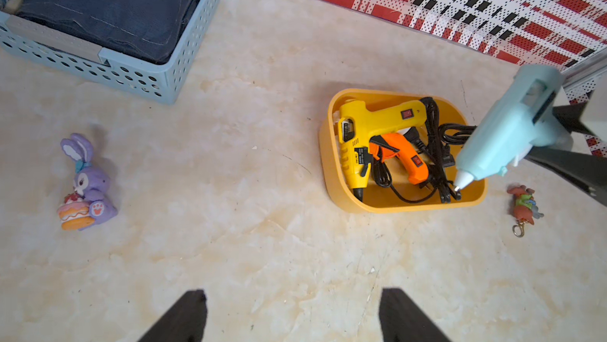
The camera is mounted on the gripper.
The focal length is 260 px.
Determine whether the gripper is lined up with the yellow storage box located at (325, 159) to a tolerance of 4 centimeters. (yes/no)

no

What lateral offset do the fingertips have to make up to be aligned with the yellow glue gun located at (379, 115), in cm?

About 11.3 centimeters to the right, I think.

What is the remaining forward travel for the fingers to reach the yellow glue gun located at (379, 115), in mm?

Close to 257 millimeters.

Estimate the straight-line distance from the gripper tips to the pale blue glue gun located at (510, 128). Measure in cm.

20.5 centimeters in a straight line.

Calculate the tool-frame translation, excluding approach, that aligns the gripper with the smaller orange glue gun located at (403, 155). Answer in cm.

It's 16.0 centimeters to the right and 8.0 centimeters down in the gripper's frame.

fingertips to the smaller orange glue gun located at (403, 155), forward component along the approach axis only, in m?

Approx. 0.269 meters.

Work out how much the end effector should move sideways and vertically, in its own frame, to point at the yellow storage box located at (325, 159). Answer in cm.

To center the yellow storage box located at (325, 159) on the tool axis, the gripper moves 4.7 centimeters to the right and 7.7 centimeters down.

